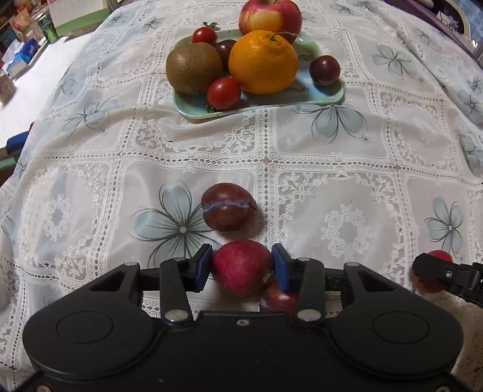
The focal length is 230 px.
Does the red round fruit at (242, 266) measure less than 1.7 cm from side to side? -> no
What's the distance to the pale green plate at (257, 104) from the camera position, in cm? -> approximately 21.2 cm
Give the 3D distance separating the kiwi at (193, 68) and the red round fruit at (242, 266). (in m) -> approximately 0.178 m
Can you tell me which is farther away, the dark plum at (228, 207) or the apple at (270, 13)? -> the apple
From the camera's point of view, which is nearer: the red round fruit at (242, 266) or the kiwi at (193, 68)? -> the red round fruit
